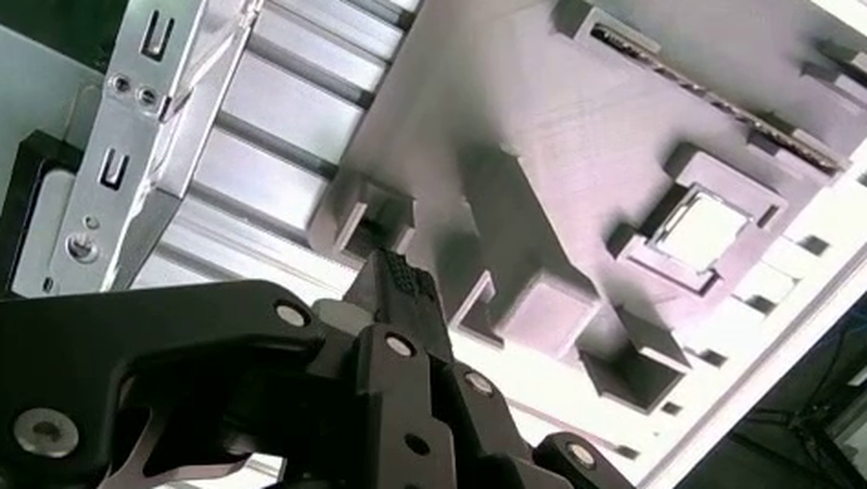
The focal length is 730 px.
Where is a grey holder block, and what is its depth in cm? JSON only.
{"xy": [652, 365], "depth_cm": 39.6}
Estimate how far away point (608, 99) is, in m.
0.34
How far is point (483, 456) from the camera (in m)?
0.11
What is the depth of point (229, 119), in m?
0.36
